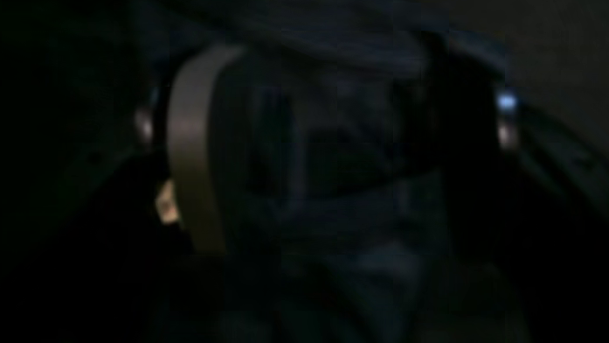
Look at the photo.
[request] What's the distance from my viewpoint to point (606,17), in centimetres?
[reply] 17.9 cm
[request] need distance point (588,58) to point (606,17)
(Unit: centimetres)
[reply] 1.7 cm
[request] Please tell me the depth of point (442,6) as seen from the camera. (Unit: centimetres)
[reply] 19.6 cm
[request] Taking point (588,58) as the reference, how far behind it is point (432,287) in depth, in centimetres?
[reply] 3.0 cm
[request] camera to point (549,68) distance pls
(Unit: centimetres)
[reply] 18.9 cm
